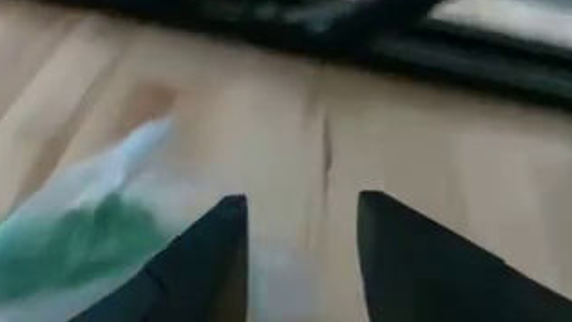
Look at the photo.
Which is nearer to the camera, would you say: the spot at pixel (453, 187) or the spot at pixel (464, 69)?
spot at pixel (453, 187)
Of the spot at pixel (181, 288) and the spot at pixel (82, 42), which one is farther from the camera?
spot at pixel (82, 42)
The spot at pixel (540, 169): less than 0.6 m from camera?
Yep
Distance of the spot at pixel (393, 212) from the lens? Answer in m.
0.096
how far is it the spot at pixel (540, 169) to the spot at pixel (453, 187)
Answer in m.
0.069
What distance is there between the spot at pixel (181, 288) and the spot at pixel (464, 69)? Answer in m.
0.388
